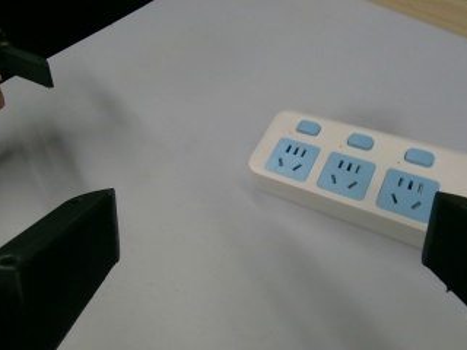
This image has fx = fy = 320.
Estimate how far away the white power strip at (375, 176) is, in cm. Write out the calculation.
Actual span ≈ 7.3 cm
Edge pixels: (363, 226), (386, 134)
Apparent span = √((386 − 363)² + (226 − 134)²) = 95 px
Depth = focal length × actual span / apparent span = 320 × 7.3 / 95 = 24.6 cm
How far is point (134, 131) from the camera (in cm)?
34.4
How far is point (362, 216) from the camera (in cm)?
22.1
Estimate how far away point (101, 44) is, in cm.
45.9
